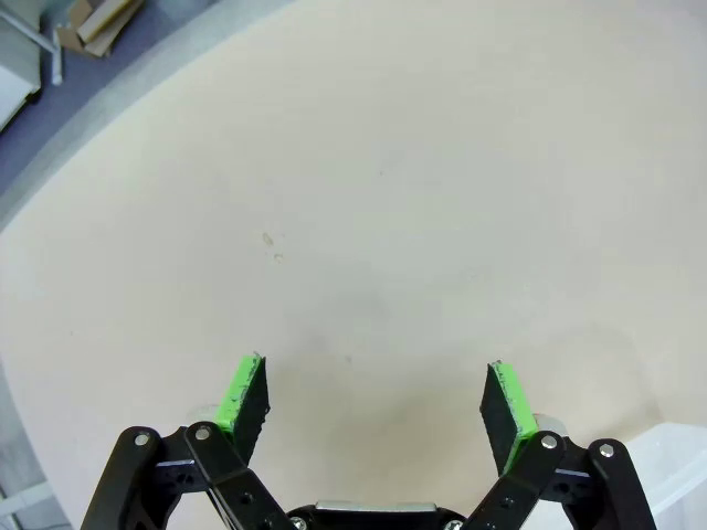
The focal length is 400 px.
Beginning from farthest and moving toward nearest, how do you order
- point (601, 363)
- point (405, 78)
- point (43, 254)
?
point (43, 254) > point (405, 78) > point (601, 363)

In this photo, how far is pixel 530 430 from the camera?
0.10m

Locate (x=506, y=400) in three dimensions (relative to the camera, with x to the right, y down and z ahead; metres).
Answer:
(0.046, 0.039, 0.112)

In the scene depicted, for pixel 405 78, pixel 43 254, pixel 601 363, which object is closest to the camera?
pixel 601 363

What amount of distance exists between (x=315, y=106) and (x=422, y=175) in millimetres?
88

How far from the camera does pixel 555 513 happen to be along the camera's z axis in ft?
0.68

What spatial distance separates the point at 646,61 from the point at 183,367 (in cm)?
42.1

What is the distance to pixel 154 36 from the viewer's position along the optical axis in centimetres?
134.7

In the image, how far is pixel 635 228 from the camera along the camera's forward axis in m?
0.22

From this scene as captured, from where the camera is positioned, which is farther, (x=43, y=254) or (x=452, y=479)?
(x=43, y=254)

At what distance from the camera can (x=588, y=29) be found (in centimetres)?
23.4

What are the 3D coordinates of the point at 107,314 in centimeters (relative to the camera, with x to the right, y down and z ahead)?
(-18.8, 3.3, 26.6)

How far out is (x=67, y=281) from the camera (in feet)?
0.91

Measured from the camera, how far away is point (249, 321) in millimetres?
248

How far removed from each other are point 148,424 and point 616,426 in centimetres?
32.6

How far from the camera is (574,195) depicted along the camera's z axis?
0.23 meters

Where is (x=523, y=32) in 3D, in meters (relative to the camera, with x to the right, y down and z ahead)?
(0.125, -0.176, 0.241)

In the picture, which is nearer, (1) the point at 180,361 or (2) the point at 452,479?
(2) the point at 452,479

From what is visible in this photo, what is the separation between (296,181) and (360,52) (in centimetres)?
10.6

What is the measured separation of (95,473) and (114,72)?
1720mm

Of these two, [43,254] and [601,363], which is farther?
[43,254]

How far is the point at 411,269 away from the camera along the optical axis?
0.24 metres

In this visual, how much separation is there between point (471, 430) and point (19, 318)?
0.40 metres
